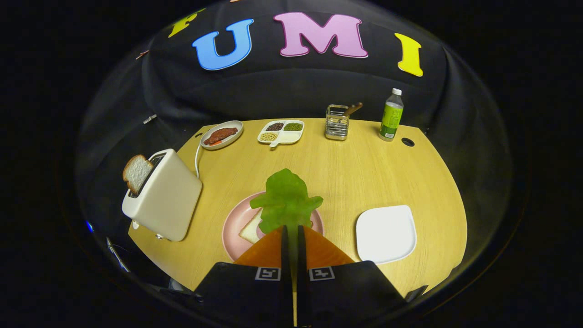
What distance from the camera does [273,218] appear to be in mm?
160

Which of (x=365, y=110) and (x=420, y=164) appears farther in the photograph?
(x=365, y=110)

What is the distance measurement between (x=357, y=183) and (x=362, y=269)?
30.5 centimetres

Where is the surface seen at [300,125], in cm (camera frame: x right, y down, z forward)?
(1.8, -19.6, 54.2)

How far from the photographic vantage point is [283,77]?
0.524 metres

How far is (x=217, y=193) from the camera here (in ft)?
1.192

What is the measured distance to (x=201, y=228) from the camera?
0.278 metres

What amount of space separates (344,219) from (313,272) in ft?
0.773

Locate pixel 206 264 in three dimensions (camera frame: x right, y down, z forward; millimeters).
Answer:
(-185, 224, 205)

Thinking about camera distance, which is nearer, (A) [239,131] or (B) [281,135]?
(B) [281,135]

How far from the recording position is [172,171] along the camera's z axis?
0.857ft

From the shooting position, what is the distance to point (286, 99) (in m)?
0.609

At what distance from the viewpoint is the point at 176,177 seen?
0.896 ft

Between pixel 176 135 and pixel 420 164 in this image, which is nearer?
pixel 420 164

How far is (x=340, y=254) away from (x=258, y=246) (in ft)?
0.208

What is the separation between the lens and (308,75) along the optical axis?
1.664 feet

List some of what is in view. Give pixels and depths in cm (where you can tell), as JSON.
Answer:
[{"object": "metal utensil holder", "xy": [337, 122], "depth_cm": 43.7}, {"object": "cream toaster", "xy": [163, 196]}, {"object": "green bottle", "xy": [391, 115], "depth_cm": 37.2}, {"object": "pink plate", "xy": [232, 228], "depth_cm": 25.6}, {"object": "white tray", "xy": [386, 233], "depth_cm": 22.9}, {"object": "wooden table", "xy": [346, 168], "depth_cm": 38.4}]

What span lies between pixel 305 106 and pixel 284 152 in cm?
32.9
